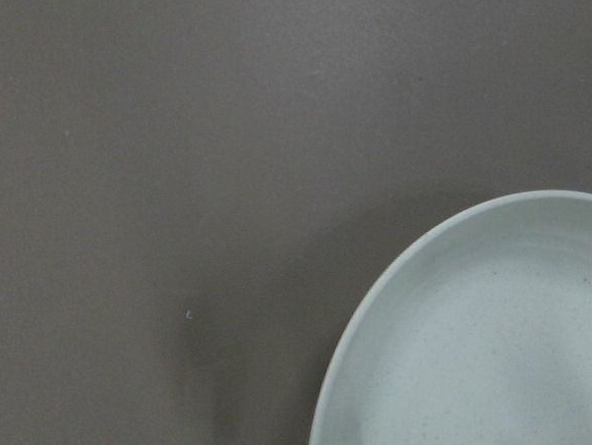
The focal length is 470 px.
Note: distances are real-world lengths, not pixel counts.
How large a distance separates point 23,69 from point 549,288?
0.729 ft

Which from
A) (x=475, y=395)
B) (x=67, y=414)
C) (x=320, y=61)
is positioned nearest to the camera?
(x=67, y=414)

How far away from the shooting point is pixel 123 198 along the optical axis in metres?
0.175

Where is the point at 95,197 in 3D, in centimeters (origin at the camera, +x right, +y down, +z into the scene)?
(-7.3, -0.9, 17.3)

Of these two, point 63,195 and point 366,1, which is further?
point 366,1

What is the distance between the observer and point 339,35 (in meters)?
0.204

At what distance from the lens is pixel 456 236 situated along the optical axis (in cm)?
17.8

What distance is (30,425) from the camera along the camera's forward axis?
157mm

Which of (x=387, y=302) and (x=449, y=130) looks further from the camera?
(x=449, y=130)

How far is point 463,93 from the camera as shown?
211mm

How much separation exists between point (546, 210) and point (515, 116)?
0.054m

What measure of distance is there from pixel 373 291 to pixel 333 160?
0.192ft

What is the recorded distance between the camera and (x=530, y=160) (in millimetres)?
212

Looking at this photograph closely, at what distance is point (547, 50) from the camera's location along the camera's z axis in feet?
0.737

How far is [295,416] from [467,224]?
96mm

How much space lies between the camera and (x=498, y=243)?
18.6cm

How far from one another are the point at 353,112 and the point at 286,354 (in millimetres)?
102

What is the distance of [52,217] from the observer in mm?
169

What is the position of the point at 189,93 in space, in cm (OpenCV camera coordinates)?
(-4.2, -5.1, 18.7)

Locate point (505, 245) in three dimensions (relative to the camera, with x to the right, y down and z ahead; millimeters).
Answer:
(84, 9, 188)

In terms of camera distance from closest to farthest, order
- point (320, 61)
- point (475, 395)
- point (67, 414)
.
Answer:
point (67, 414)
point (475, 395)
point (320, 61)

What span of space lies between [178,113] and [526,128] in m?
0.155
